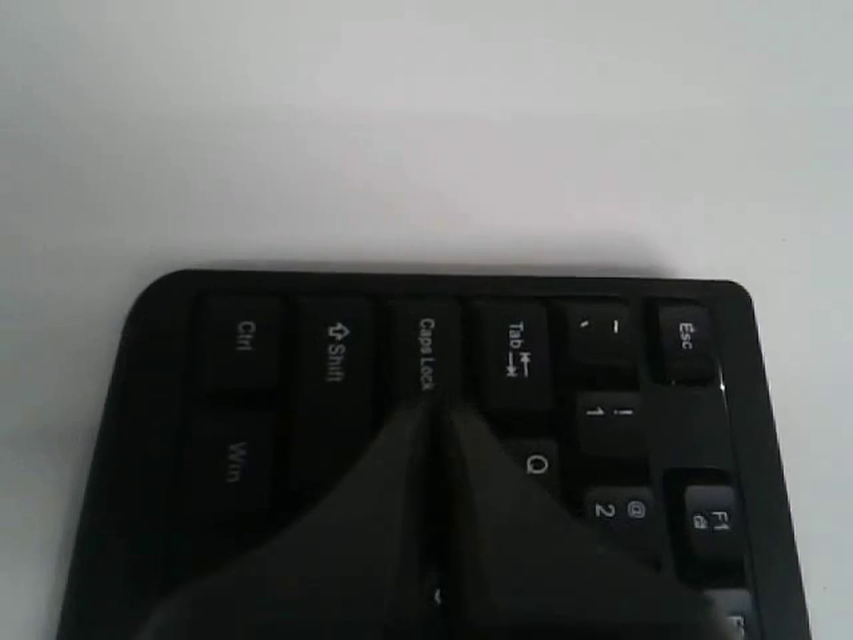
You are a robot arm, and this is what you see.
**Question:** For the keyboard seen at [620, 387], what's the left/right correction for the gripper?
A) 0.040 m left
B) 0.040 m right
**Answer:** B) 0.040 m right

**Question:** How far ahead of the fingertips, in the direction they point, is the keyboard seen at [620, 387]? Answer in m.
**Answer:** 0.023 m

